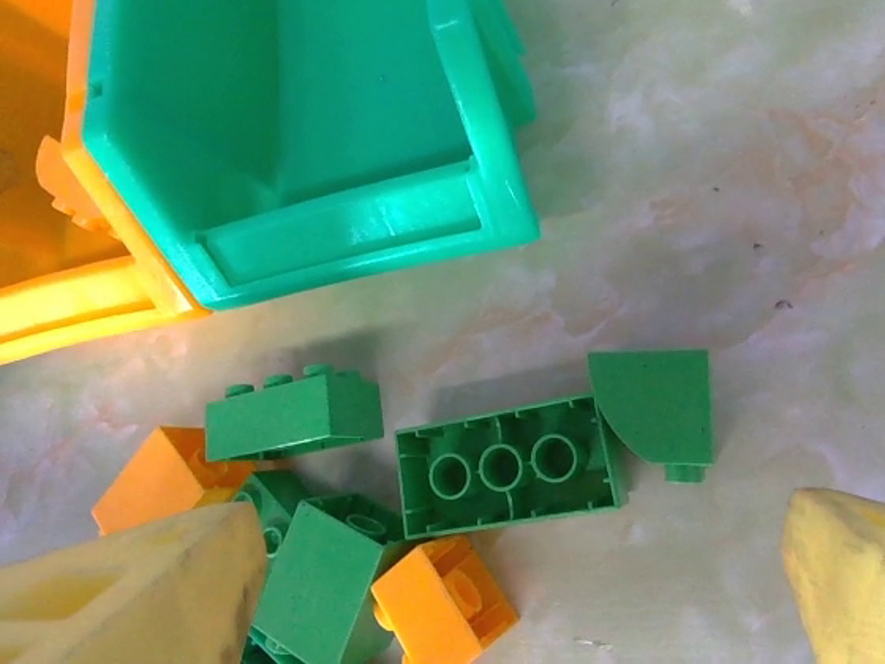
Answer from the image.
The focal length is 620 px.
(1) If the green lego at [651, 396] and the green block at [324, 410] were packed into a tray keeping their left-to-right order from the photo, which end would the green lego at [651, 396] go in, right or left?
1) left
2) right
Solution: 2) right
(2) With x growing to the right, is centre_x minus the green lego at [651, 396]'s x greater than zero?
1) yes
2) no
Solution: 2) no
